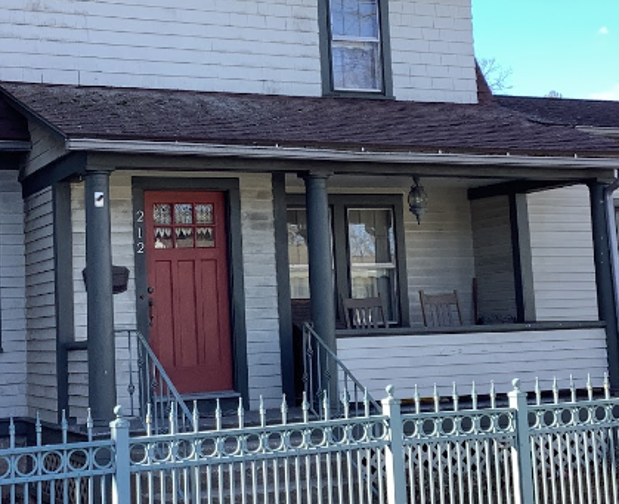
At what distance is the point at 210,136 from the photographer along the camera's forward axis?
1103 cm

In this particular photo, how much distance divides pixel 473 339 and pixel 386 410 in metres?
4.77

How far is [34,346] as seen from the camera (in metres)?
12.2

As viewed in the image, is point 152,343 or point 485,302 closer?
point 152,343

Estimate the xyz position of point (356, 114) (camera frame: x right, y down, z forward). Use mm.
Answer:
(558, -1627, 13408)

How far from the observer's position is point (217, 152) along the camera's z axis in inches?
438

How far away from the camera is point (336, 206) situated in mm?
14390

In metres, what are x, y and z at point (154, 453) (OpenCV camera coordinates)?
(-1.01, 1.30, 7.45)

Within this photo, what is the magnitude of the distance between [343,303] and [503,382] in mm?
2244

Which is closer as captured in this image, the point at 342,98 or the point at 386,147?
the point at 386,147

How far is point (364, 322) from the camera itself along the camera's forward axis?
1440 centimetres

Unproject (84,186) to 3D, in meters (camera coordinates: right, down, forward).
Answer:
(-2.13, -0.62, 10.68)

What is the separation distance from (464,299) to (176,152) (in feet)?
18.6

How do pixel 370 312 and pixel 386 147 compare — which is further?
pixel 370 312

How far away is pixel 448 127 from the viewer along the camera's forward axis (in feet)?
43.6

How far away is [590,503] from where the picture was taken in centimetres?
921

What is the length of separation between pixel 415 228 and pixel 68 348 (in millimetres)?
5473

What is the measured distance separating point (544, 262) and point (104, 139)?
23.3 ft

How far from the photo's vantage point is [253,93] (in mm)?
13738

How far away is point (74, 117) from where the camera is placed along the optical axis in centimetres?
1094

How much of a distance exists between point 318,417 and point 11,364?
11.2ft
